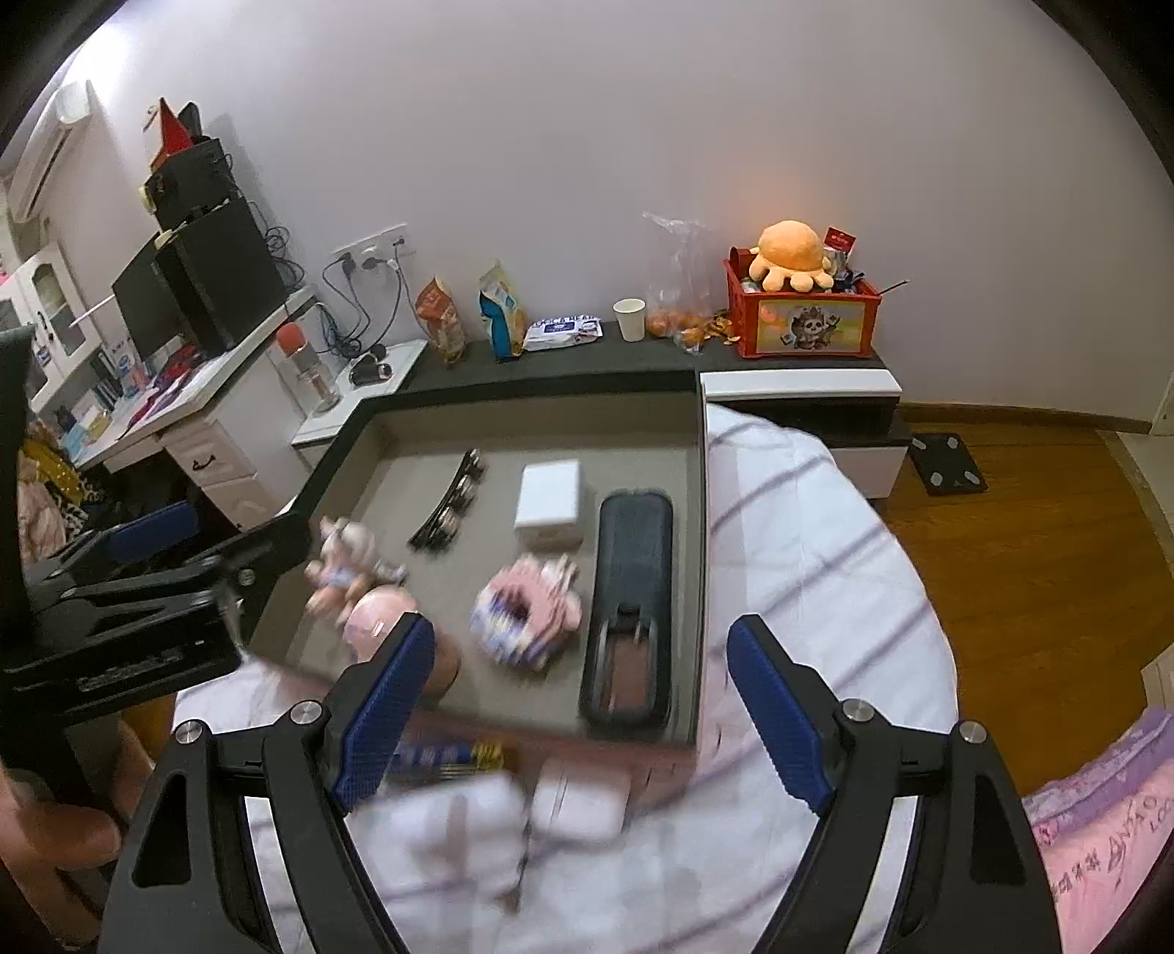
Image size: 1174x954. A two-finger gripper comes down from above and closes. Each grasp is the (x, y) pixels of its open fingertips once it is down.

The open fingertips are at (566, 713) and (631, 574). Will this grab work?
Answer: No

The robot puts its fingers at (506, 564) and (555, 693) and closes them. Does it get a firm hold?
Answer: Yes

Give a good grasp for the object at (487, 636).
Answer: [[472, 659], [602, 577]]

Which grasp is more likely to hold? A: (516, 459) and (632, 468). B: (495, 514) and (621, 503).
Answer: B

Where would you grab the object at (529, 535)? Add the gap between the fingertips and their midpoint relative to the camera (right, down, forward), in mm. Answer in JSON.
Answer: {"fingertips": [[512, 514], [601, 506]], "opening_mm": 60, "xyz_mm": [-15, 5, 296]}

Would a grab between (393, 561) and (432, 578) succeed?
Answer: No

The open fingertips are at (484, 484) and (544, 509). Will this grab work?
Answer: No

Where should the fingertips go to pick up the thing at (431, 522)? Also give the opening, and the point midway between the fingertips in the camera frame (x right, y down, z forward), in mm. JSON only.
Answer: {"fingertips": [[437, 499], [476, 509]], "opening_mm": 38, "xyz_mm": [-89, 1, 322]}

